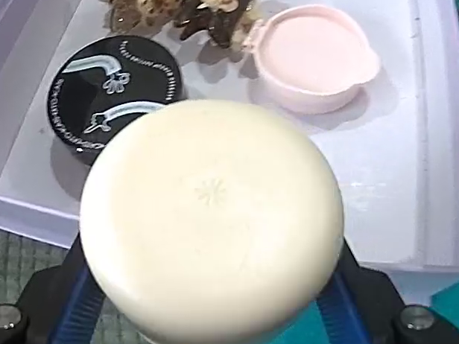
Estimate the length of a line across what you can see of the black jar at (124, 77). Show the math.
True size ≈ 6.5 cm
Endpoints: (52, 130), (166, 48)
Apparent size = √((166 − 52)² + (130 − 48)²) = 140 px
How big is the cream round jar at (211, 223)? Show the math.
True size ≈ 4.8 cm
Endpoints: (122, 131), (299, 313)
Apparent size = √((299 − 122)² + (313 − 131)²) = 254 px
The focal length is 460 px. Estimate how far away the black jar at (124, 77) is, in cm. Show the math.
Depth = focal length × true size / apparent size = 460 × 6.5 / 140 = 21.4 cm
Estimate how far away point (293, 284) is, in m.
0.07
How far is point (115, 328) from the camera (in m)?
0.18
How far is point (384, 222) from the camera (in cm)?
19.1
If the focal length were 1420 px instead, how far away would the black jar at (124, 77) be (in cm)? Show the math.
Depth = focal length × true size / apparent size = 1420 × 6.5 / 140 = 65.9 cm
